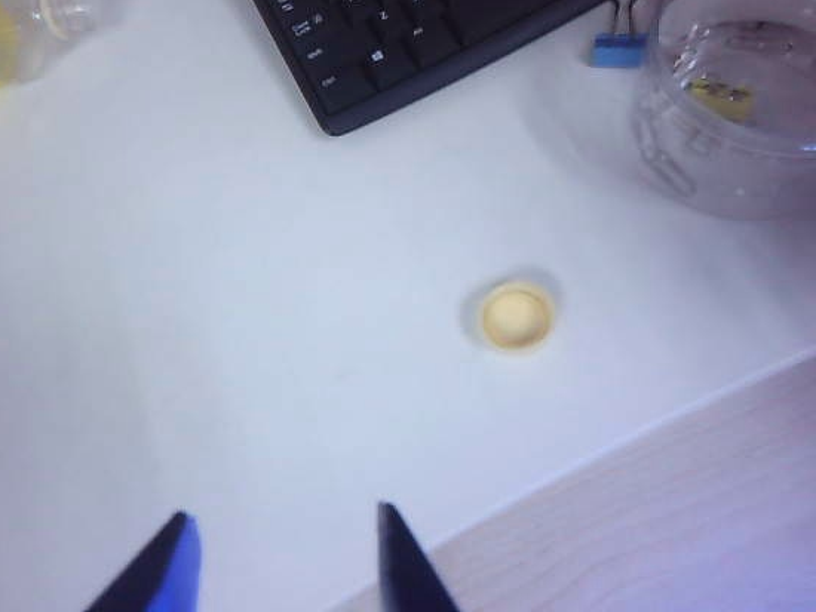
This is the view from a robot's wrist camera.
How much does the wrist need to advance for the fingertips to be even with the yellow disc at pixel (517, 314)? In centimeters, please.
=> Roughly 18.9 centimeters.
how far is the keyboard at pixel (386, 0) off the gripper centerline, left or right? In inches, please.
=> Right 0.9 inches.
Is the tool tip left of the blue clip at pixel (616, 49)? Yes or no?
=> Yes.
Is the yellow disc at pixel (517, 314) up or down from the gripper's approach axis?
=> Down.
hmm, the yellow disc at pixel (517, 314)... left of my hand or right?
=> Right.
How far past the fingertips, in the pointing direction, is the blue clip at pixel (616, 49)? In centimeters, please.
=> Roughly 27.8 centimeters.
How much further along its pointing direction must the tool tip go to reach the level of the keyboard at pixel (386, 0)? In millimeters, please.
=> Roughly 313 millimeters.
